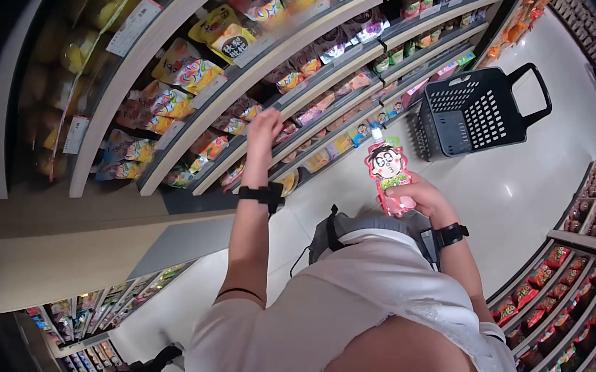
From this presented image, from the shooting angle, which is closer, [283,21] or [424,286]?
[424,286]

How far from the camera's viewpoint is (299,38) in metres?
0.37

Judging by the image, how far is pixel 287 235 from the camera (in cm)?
153.0

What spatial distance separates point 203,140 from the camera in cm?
58.7

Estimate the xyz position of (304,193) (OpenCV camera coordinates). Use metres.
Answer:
(0.040, 0.046, 1.412)

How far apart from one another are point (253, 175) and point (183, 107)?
0.706ft

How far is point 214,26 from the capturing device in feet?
0.95

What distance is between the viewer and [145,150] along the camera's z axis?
0.44 metres

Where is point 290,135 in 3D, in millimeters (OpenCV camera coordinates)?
(-28, -192, 827)

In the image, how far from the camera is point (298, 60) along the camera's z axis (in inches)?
19.98

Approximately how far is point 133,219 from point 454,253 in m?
0.85

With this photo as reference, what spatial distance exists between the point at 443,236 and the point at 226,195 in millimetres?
845

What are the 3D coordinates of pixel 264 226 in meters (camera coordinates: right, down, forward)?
(-0.069, 0.081, 0.436)

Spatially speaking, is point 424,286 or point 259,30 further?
point 259,30

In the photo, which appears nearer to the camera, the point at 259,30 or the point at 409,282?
the point at 409,282

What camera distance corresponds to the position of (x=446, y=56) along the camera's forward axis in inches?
32.91

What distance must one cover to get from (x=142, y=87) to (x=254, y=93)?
0.38m

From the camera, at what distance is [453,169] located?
1.15 meters

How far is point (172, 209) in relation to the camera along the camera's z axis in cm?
71.7

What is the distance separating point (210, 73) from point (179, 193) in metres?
0.48

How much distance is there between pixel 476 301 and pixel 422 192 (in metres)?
0.24
